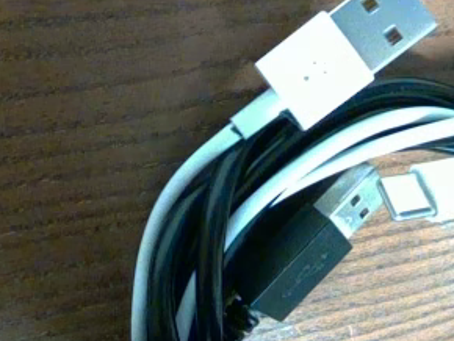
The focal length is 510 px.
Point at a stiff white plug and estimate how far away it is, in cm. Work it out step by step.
Position in the image: (349, 44)
Edges: (321, 12), (373, 79)
Size in the image = √((373 − 321)² + (79 − 12)²) = 85 px
Actual size ≈ 1.3 cm
Depth = focal length × actual size / size in the image = 510 × 1.3 / 85 = 7.8 cm
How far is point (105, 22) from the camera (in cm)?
8.1
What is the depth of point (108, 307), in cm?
9.4
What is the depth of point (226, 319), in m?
0.09
